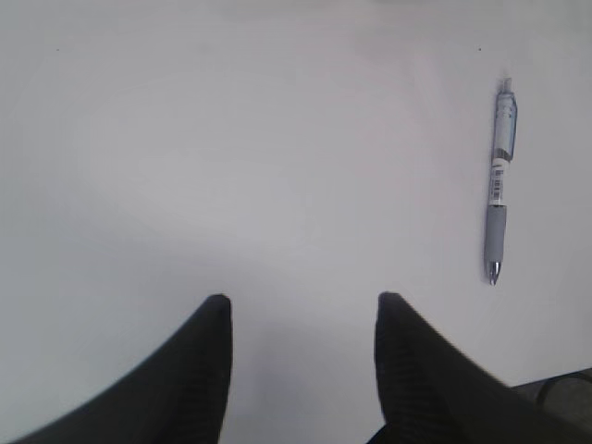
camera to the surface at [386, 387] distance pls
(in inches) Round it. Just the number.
4

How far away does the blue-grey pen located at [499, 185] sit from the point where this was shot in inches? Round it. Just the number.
13

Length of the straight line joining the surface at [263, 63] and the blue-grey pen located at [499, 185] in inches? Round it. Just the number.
7

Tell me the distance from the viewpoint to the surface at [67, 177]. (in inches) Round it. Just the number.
11

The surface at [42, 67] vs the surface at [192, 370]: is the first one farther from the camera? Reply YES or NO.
YES

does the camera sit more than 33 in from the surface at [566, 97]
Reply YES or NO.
NO

